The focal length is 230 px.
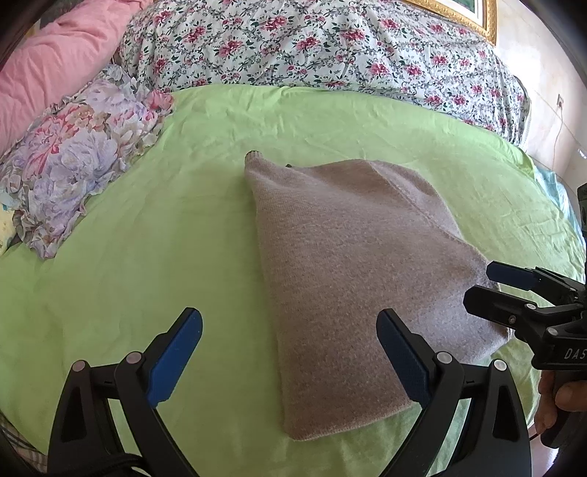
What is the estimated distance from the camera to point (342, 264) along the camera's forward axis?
0.166m

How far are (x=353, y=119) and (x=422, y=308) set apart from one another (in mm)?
428

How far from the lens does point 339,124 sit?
1.374 ft

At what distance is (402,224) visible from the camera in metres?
0.197

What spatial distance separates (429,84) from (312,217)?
21.71 inches

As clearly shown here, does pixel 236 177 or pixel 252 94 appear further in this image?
pixel 252 94

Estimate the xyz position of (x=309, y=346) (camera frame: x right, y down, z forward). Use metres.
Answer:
(0.013, 0.064, 0.137)

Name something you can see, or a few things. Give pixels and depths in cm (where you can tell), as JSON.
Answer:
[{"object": "green sheet", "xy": [147, 228], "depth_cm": 25.0}, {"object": "mauve-grey knit sweater", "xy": [352, 272], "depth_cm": 16.2}, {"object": "floral quilt", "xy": [312, 44]}]

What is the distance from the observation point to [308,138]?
1.306 feet

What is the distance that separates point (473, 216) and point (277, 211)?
338 millimetres

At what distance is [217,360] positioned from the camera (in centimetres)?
16.5

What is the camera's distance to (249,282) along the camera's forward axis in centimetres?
21.3

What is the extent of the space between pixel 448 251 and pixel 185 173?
370 millimetres

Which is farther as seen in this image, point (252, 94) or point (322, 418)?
point (252, 94)

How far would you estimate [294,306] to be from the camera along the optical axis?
0.151 meters

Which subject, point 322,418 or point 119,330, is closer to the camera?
point 322,418

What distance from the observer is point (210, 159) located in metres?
0.350

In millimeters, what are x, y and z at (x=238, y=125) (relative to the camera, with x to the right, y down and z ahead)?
(-102, -246, 404)
